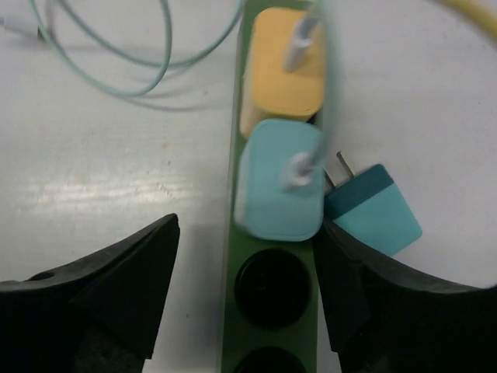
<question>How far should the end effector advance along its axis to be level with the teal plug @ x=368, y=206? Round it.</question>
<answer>1 centimeter</answer>
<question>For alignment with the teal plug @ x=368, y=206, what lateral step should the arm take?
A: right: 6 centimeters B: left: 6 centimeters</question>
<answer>A</answer>
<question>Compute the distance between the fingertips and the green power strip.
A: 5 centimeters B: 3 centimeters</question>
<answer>A</answer>
